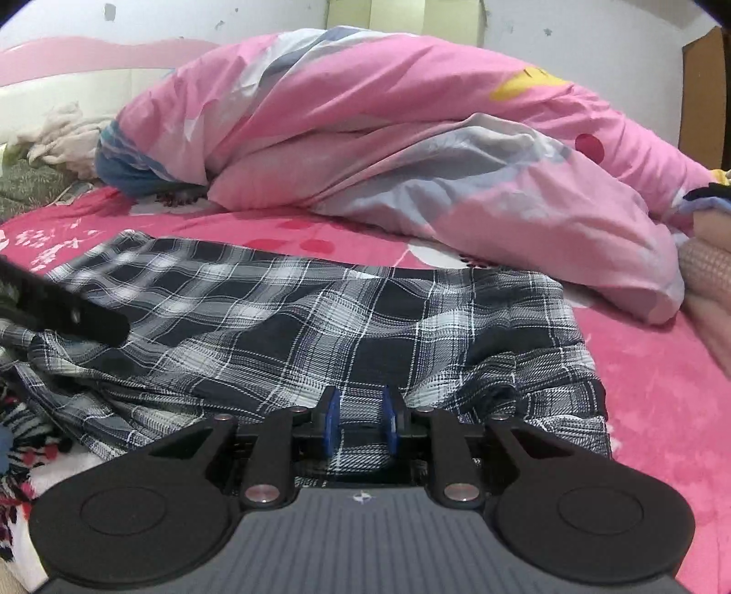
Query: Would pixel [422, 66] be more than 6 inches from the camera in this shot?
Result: Yes
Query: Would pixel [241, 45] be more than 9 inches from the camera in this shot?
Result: Yes
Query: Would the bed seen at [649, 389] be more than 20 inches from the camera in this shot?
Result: No
